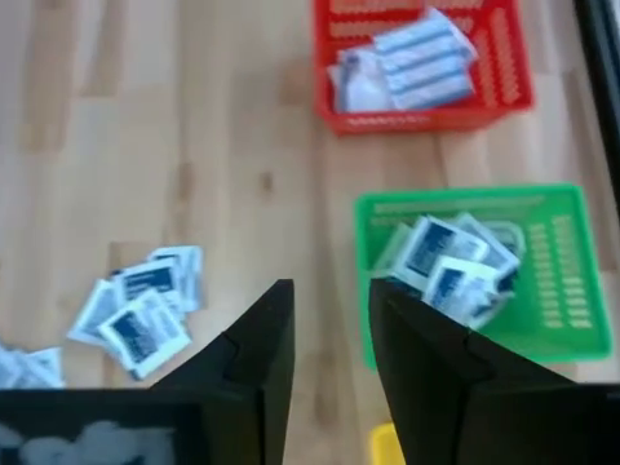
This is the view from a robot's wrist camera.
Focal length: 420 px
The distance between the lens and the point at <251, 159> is 34 cm.
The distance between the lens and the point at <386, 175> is 34 cm.
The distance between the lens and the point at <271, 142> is 35 cm.
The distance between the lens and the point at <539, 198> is 29 cm.
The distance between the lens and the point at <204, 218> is 33 cm.
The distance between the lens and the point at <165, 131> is 35 cm.
